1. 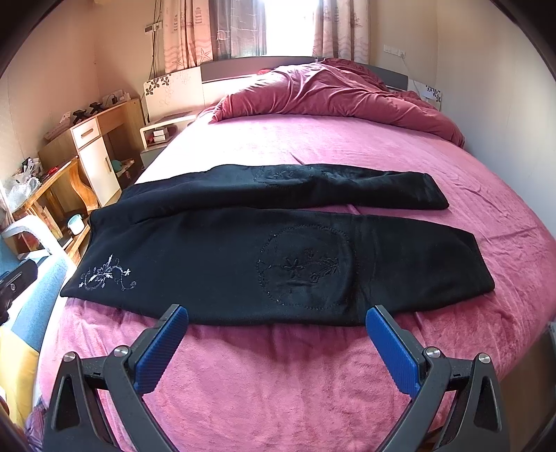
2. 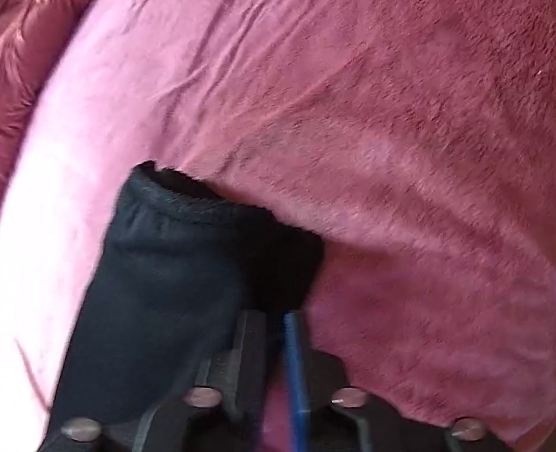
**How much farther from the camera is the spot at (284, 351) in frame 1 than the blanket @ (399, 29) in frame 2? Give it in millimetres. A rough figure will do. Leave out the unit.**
61

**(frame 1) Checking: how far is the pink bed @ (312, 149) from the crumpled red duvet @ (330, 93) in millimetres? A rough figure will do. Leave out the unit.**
630

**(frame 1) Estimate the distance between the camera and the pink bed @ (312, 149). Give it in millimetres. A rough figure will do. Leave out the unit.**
569

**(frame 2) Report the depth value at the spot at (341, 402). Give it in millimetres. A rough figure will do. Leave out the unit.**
77

